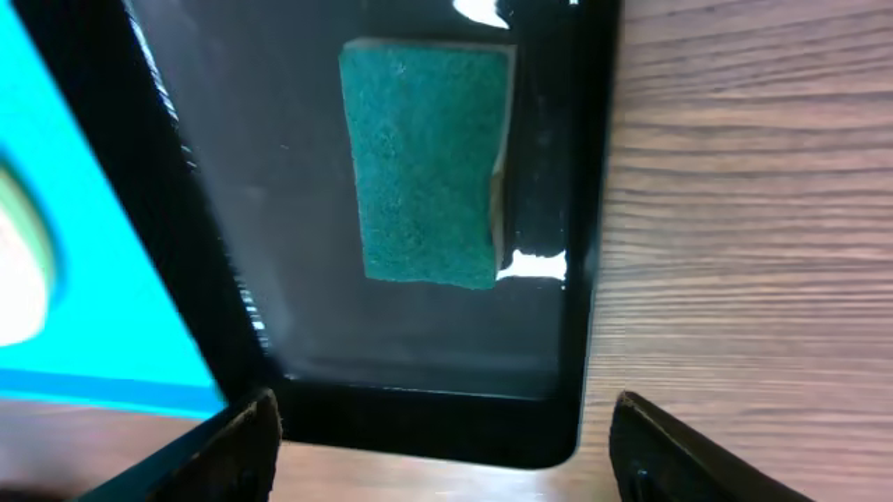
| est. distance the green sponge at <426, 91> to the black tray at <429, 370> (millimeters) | 166 |
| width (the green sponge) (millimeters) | 53 |
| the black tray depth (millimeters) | 260 |
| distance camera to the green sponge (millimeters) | 146 |
